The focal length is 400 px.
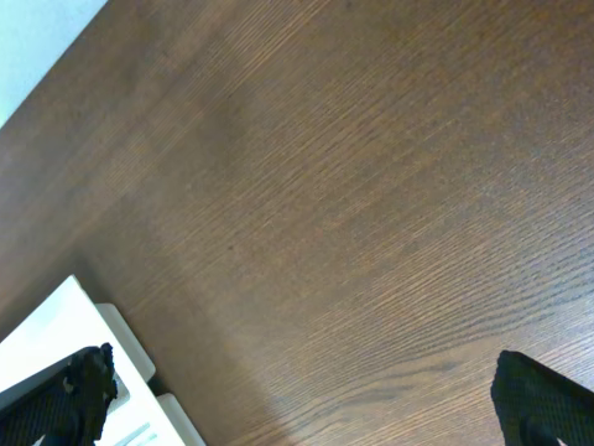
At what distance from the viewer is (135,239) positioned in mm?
375

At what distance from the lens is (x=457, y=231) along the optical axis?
284 mm

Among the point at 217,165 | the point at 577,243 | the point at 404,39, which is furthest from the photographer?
the point at 217,165

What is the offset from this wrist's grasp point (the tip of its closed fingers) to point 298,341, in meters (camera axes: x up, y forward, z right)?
(-0.063, 0.236, 0.001)

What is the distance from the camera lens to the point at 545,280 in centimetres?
26.8

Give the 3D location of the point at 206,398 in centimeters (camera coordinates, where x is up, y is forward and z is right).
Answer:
(-16.0, 36.6, -8.3)

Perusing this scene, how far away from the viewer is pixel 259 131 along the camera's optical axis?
326mm

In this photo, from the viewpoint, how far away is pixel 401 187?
294mm

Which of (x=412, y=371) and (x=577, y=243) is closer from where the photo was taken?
(x=577, y=243)

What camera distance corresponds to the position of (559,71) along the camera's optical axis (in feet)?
0.835

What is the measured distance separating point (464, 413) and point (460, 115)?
8.47 inches

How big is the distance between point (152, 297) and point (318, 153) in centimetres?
20.6

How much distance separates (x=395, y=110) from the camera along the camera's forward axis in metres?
0.290

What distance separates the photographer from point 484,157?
0.274m

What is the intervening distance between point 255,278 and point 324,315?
2.58 inches

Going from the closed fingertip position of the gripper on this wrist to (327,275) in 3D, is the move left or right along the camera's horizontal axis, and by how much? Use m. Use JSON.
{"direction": "right", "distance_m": 0.024}

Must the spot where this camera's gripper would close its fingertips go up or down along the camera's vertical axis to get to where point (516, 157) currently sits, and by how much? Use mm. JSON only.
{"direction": "up", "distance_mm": 78}

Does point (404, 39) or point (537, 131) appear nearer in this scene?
point (537, 131)

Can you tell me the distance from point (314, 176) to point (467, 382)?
0.621ft

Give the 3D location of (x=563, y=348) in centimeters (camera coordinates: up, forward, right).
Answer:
(-8.5, 26.8, 18.1)

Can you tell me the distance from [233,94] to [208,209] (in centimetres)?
9.9

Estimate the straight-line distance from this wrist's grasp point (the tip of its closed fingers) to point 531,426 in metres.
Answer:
0.050

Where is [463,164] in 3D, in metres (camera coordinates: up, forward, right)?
(0.041, 0.278, 0.116)

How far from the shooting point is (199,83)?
0.339 m

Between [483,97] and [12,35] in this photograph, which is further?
[12,35]

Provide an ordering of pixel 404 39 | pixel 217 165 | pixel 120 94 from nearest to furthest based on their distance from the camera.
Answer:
pixel 404 39, pixel 217 165, pixel 120 94

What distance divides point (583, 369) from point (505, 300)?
66mm
